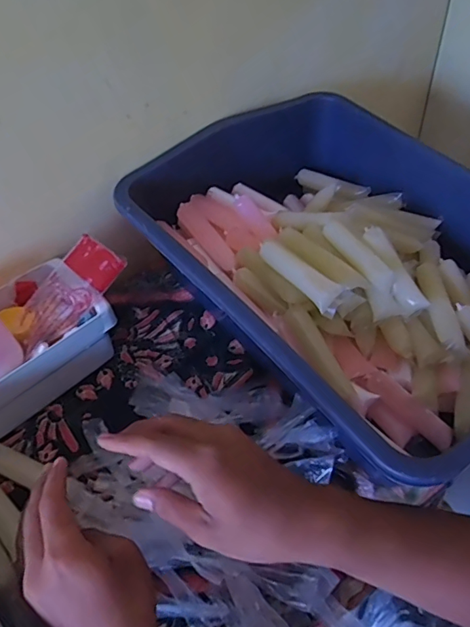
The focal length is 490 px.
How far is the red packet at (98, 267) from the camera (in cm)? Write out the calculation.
Endpoints: (74, 246), (116, 279)
Actual span ≈ 5.7 cm
Span in pixels = sqrt((116 - 74)^2 + (279 - 246)^2) = 53 px
Depth = focal length * actual span / span in pixels = 490 * 5.7 / 53 = 52.7 cm
